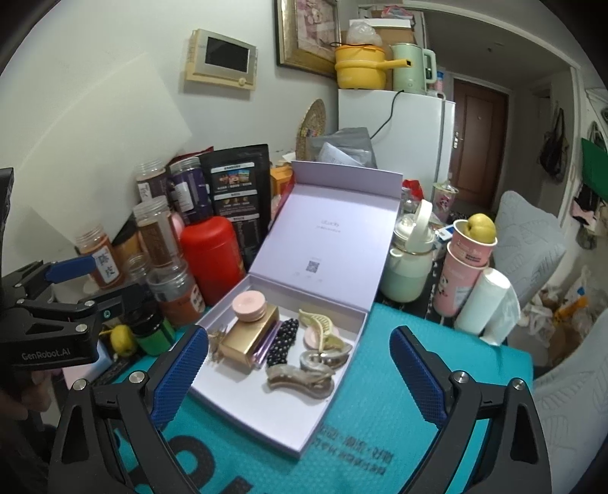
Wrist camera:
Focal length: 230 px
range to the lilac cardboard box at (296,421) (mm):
253
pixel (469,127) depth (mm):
2340
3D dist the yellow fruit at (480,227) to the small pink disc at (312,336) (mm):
321
